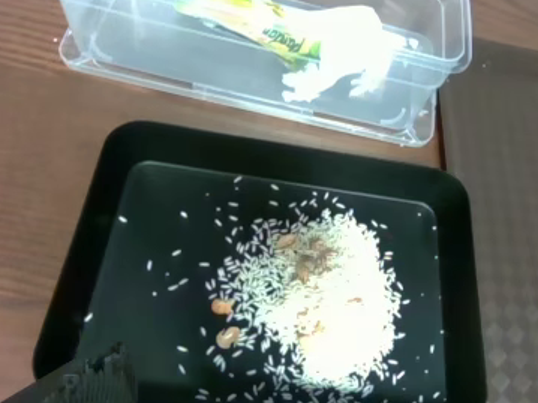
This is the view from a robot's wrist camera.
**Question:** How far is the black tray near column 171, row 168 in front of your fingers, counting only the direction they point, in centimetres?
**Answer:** 27.2

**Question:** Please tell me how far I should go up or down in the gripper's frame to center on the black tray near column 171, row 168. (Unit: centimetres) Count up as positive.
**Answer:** -7.6

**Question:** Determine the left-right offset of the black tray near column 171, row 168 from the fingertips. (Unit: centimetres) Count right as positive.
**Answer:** -12.7

